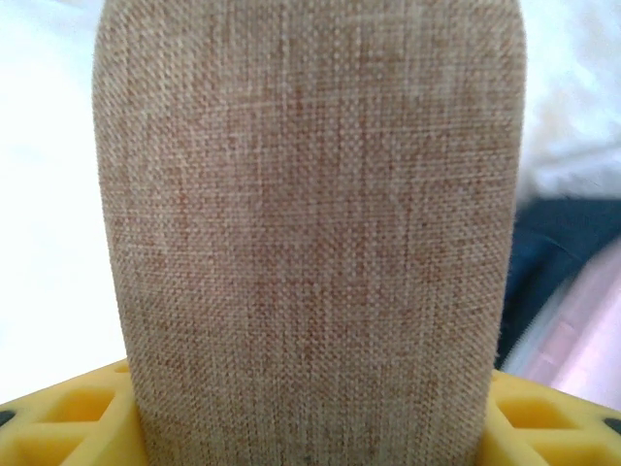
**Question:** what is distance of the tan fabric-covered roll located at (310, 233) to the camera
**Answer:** Roughly 4.6 centimetres.

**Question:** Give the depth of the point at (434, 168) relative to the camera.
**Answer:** Roughly 4.5 centimetres.

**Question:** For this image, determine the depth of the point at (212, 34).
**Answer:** Roughly 4.2 centimetres.

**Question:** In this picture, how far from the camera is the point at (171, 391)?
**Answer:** Roughly 5.7 centimetres.

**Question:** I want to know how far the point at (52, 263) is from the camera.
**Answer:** Roughly 17.8 centimetres.

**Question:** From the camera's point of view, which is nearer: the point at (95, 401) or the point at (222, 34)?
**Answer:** The point at (222, 34).

